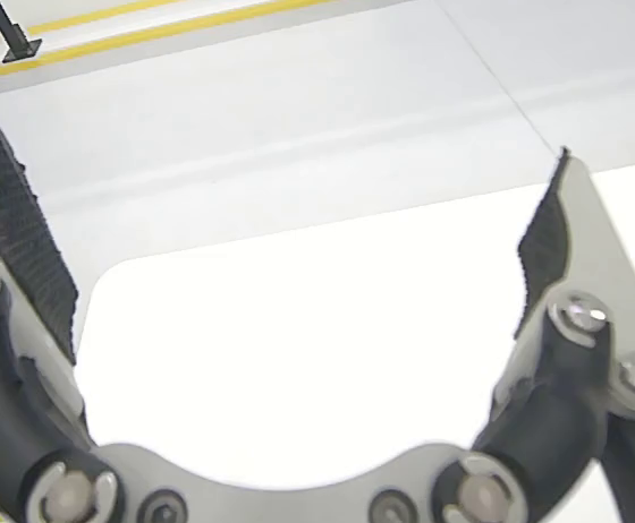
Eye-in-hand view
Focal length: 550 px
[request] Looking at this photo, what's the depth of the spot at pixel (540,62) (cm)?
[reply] Around 148.6 cm.
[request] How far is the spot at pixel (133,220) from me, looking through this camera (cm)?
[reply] I'd say 139.7 cm.
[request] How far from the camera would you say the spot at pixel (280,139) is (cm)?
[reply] Around 147.4 cm.
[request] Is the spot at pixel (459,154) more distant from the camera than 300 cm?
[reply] no
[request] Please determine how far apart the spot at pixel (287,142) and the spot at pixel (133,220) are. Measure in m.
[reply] About 0.457 m, straight-line.
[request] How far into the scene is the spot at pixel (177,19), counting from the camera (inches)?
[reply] 73.1 in or so.
